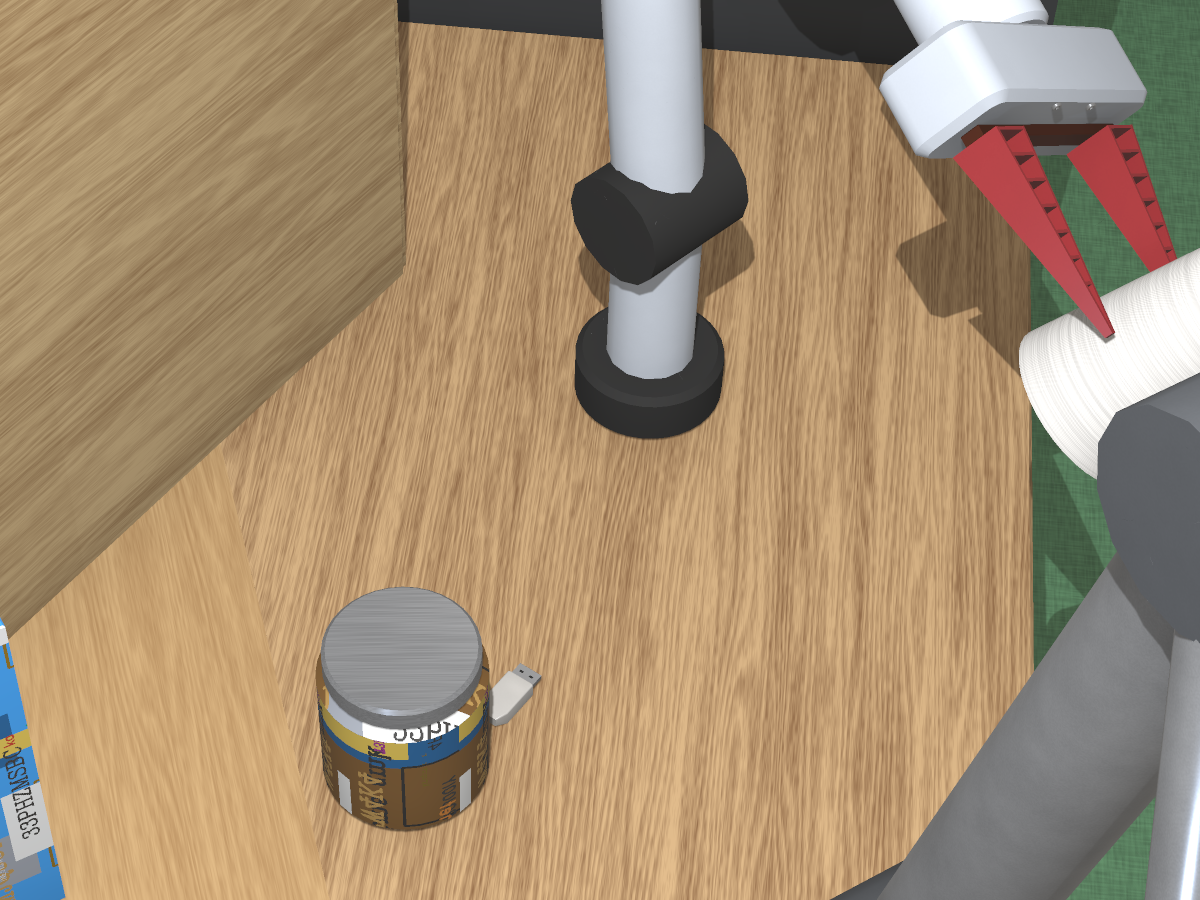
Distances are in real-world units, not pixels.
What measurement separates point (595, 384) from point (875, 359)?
179mm

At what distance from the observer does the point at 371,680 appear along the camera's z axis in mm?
1315

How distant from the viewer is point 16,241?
1289mm

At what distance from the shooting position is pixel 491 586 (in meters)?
1.485

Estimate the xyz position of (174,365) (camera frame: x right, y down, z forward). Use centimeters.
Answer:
(-23.1, -4.6, 146.5)

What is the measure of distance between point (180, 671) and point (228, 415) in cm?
17.1

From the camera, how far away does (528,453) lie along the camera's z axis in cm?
155.0

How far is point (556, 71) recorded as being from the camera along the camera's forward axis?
5.804 ft

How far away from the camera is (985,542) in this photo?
1516 mm

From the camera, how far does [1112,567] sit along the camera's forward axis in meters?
0.844

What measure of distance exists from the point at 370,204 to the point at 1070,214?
1.362 m

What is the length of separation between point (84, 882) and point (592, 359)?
42.0 cm

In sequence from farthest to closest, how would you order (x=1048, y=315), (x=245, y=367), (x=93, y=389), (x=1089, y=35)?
(x=1048, y=315)
(x=245, y=367)
(x=93, y=389)
(x=1089, y=35)

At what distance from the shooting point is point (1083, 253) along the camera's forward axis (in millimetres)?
2739

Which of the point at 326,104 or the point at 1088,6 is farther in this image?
the point at 1088,6

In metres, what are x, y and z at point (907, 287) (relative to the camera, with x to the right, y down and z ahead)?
(0.188, -0.099, 1.647)

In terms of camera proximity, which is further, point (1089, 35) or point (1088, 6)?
point (1088, 6)
